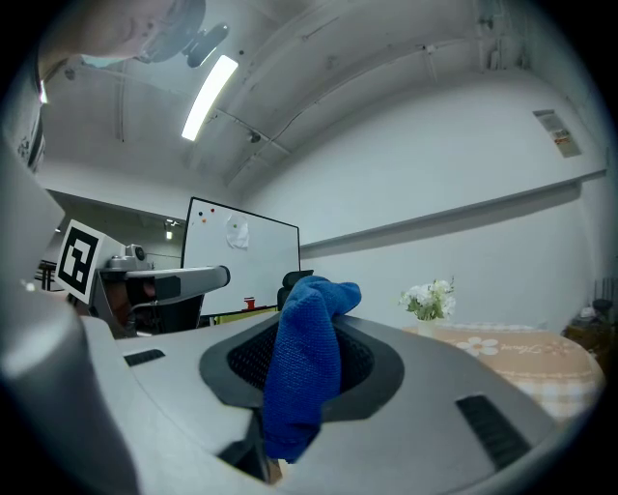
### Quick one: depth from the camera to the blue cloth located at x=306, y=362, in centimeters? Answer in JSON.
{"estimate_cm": 6.8}

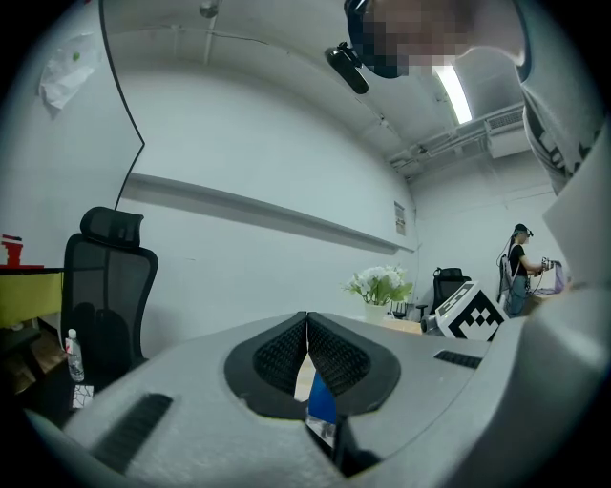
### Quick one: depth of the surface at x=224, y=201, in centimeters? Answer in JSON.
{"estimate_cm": 103.6}

